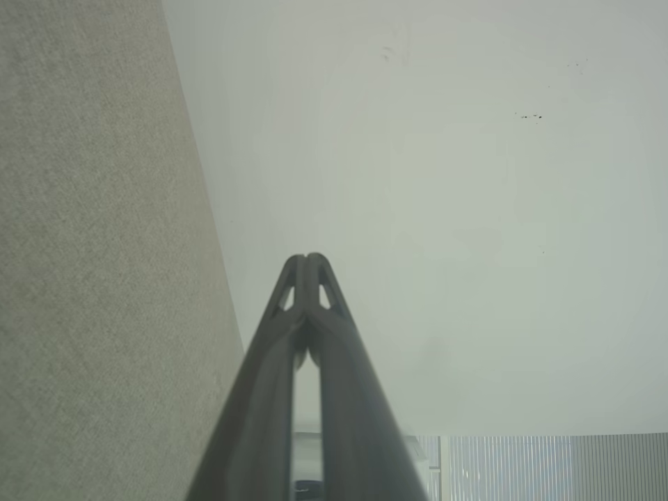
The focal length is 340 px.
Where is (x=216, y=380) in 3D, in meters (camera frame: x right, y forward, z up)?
(-0.128, 0.368, -0.142)

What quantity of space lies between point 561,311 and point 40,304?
96.3 cm

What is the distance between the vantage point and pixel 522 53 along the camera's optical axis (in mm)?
498

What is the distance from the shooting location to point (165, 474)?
26.1 cm

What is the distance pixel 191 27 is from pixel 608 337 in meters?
1.092

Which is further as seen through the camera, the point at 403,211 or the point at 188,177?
the point at 403,211

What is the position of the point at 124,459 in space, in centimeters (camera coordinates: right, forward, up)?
(-13.4, 21.2, -13.5)

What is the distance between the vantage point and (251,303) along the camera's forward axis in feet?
2.651

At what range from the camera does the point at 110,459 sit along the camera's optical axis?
198 millimetres

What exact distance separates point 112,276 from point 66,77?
0.109 metres

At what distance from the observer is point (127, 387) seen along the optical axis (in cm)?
21.3

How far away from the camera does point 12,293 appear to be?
0.441ft

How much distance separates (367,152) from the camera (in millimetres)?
588

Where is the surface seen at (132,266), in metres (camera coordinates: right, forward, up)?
(-0.130, 0.215, -0.011)

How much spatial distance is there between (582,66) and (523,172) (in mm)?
180

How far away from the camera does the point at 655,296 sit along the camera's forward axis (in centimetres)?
75.9

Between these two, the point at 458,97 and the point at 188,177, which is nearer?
the point at 188,177

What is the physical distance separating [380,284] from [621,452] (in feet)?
3.561

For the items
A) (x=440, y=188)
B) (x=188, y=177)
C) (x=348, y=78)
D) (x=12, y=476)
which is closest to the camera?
(x=12, y=476)

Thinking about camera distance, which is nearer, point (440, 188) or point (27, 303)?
point (27, 303)

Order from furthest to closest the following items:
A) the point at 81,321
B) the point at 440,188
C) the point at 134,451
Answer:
the point at 440,188, the point at 134,451, the point at 81,321

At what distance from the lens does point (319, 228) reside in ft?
2.241

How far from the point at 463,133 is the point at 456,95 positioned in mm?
66
